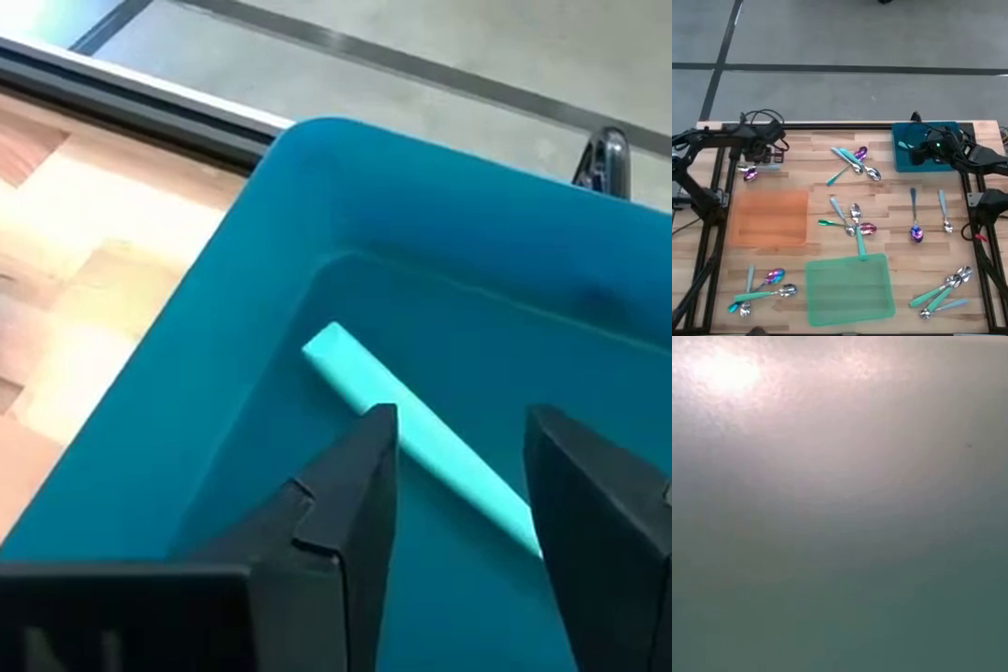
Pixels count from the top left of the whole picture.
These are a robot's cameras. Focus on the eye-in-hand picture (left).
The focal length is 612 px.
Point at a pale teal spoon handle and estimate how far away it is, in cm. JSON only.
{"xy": [417, 439], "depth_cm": 21.5}
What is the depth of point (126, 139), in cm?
29.6
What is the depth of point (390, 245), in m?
0.258
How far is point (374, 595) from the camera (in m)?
0.077
